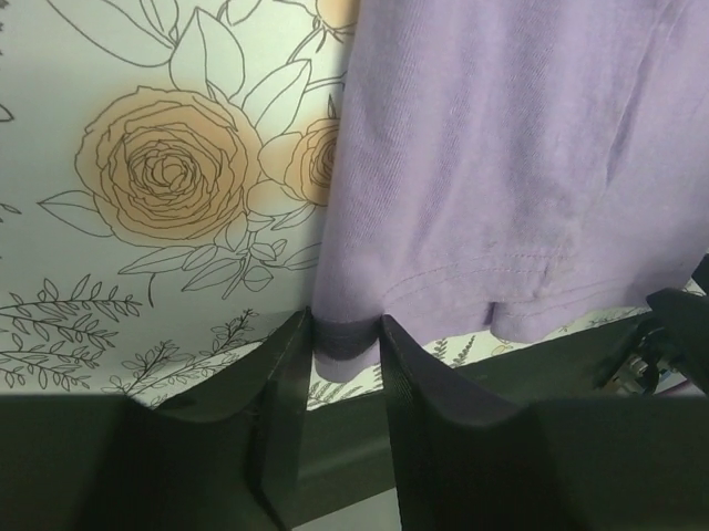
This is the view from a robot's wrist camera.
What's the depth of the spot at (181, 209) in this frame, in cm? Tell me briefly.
From where the picture was taken, the spot at (181, 209) is about 10.7 cm away.

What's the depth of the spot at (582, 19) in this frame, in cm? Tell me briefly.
From where the picture was taken, the spot at (582, 19) is about 11.4 cm away.

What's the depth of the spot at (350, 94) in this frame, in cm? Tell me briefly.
From where the picture was taken, the spot at (350, 94) is about 10.4 cm away.

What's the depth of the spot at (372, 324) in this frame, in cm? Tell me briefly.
From where the picture was taken, the spot at (372, 324) is about 14.6 cm away.

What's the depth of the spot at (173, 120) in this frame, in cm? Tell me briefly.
From where the picture was taken, the spot at (173, 120) is about 9.3 cm away.

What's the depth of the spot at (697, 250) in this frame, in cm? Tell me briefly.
From where the picture was taken, the spot at (697, 250) is about 22.9 cm away.

